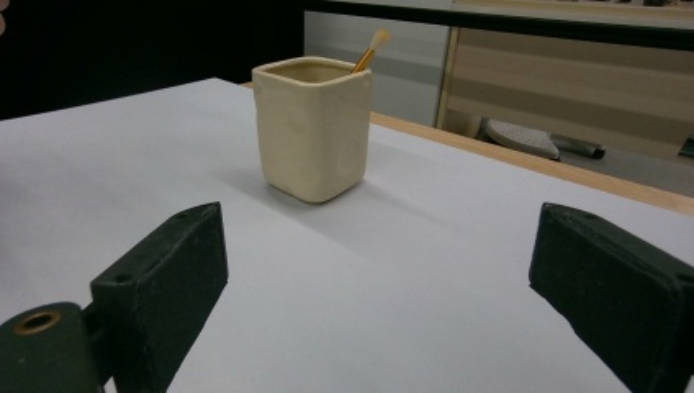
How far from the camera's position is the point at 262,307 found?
0.217 metres

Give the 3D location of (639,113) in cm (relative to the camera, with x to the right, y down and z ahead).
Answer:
(92.8, -26.0, 111.8)

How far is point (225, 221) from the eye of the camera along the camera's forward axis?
0.957 feet

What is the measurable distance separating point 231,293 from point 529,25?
3.469 ft

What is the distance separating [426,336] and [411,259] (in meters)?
0.066

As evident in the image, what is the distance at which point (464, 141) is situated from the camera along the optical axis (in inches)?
19.77

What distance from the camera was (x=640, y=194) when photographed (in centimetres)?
38.6

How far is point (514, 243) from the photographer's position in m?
0.276

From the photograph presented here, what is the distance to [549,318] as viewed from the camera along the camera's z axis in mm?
215

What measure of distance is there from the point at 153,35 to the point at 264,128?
102.9 centimetres

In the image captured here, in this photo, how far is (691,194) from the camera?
1558 millimetres

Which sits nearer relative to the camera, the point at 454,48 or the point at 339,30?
the point at 454,48

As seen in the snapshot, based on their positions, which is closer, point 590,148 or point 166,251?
point 166,251

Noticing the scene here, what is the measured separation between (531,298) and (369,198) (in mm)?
153

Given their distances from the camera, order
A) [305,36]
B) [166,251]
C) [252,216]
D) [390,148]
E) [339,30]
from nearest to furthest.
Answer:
1. [166,251]
2. [252,216]
3. [390,148]
4. [339,30]
5. [305,36]

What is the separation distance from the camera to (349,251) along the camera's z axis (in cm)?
26.4

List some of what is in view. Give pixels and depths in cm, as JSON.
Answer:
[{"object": "cup", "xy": [313, 126], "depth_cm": 26.8}, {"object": "brush", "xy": [370, 49], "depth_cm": 29.0}]

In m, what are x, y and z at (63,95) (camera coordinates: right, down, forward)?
(-0.764, -0.270, 0.952)
